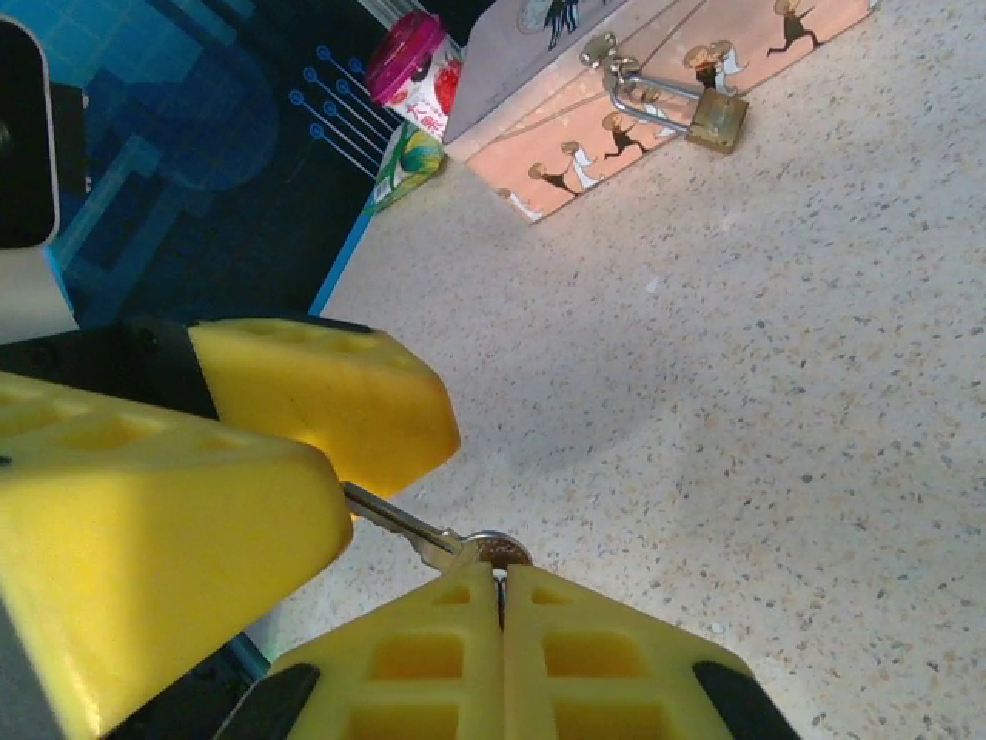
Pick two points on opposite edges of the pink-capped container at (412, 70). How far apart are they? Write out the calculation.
Actual size: about 8.0 cm
Edge pixels: (397, 113), (444, 33)
Apparent size = sqrt((444 - 397)^2 + (113 - 33)^2) = 93 px
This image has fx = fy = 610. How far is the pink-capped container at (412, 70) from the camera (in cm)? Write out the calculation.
Depth = focal length * actual size / apparent size = 610 * 8.0 / 93 = 52.5 cm
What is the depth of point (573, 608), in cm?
7.6
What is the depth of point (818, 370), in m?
0.23
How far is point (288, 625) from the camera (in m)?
0.41
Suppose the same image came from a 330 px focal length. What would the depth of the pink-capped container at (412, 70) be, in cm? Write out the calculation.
Depth = focal length * actual size / apparent size = 330 * 8.0 / 93 = 28.4 cm
